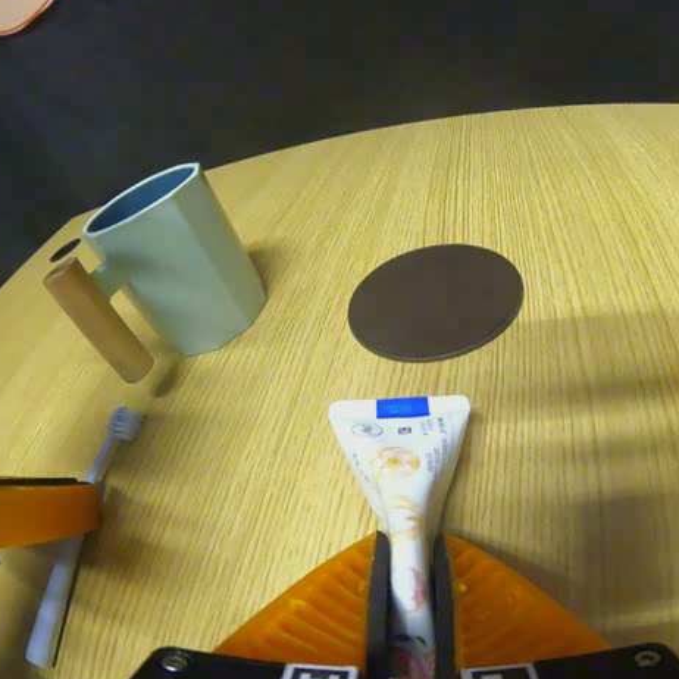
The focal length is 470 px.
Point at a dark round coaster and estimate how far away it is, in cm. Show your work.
Position in the image: (435, 302)
Endpoints: (348, 320), (522, 285)
Size in the image = √((522 - 348)² + (320 - 285)²) = 177 px
Actual size ≈ 8.5 cm
Distance = focal length · actual size / size in the image = 470 · 8.5 / 177 = 22.6 cm
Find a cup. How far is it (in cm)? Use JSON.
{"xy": [160, 238], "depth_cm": 18.9}
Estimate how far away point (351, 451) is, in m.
0.152
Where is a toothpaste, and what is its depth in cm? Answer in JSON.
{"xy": [403, 434], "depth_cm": 15.4}
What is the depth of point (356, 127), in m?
0.446
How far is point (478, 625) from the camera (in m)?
0.086
